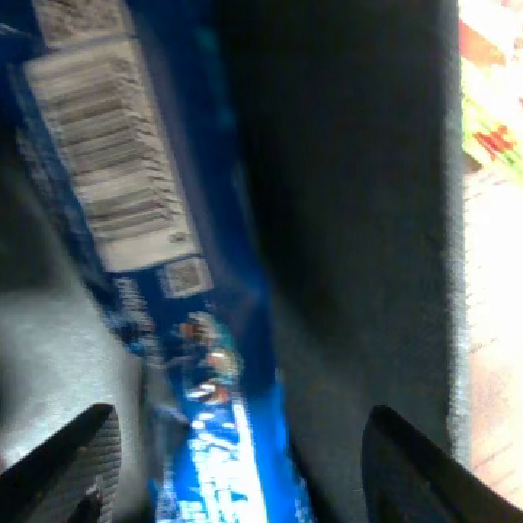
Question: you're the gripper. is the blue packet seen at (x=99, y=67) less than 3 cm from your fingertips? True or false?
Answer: False

